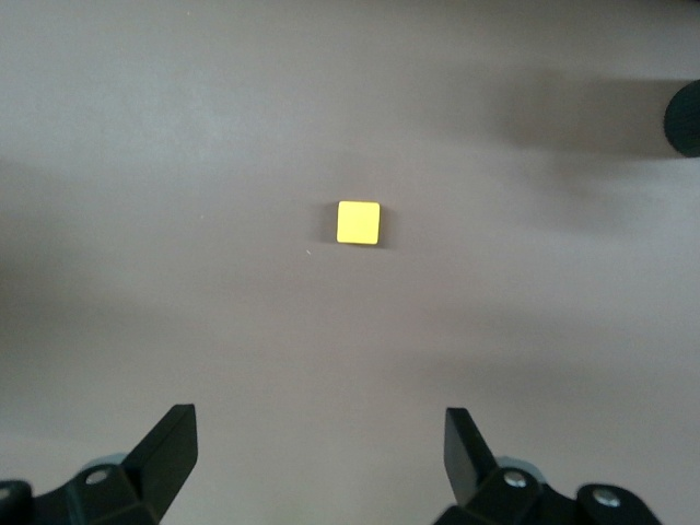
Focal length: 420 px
How far is the yellow block near (359, 221) from me, looking through this camera?
(1) 5.5 inches (2) 10.6 inches (3) 20.7 inches
Answer:
(3) 20.7 inches
How far is the surface at (642, 21) from me, looking through this camera?
(1) 7.9 inches (2) 20.5 inches (3) 32.8 inches (4) 12.7 inches
Answer:
(2) 20.5 inches
How far is the surface at (255, 149) from me, looking through this camera?
(1) 21.8 inches (2) 36.3 inches
Answer:
(1) 21.8 inches
